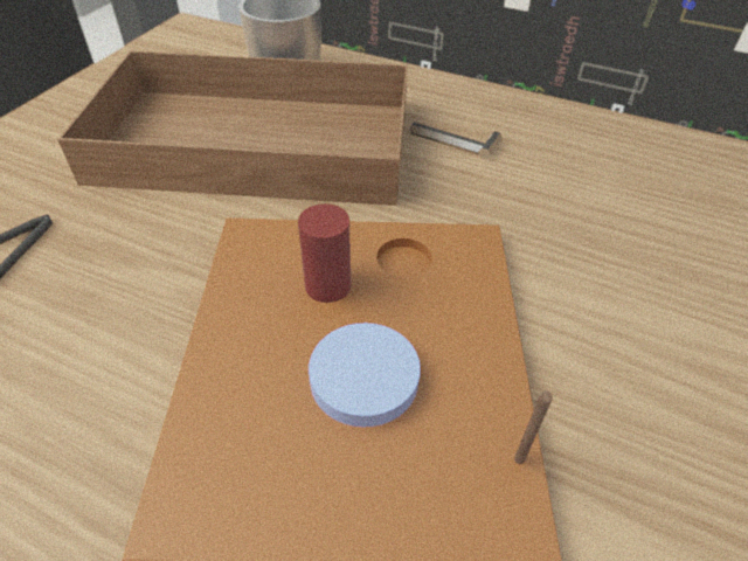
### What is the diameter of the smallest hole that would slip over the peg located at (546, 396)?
5 millimetres

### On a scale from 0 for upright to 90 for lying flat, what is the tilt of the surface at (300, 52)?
3 degrees

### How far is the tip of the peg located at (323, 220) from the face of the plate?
47 millimetres

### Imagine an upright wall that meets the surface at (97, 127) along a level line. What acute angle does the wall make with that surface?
0 degrees

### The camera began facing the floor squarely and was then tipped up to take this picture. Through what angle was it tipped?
43 degrees

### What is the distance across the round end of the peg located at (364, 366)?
51 millimetres

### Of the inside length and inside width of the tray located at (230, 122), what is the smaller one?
118 millimetres

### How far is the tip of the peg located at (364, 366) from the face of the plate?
10 millimetres

